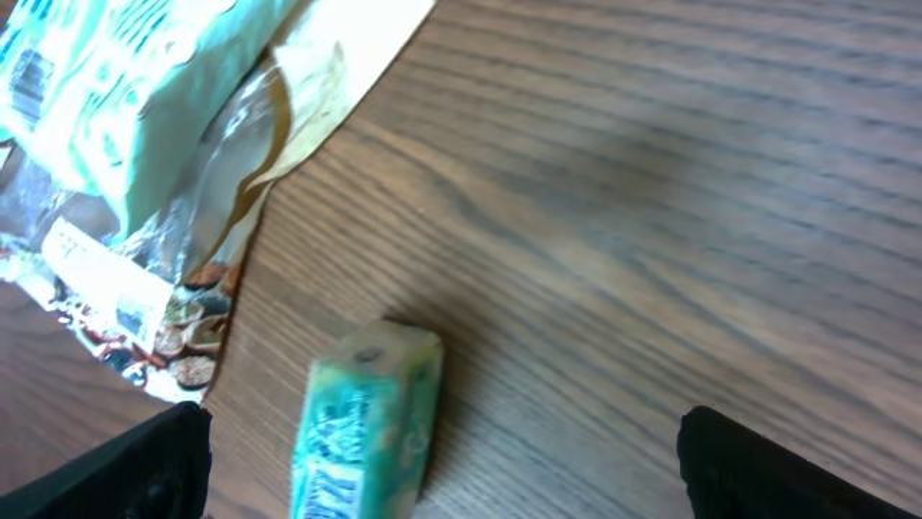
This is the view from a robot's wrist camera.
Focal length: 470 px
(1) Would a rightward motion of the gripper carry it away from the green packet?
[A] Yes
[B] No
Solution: A
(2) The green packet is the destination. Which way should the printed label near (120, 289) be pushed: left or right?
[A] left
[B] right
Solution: B
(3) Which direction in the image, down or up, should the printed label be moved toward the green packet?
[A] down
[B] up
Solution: A
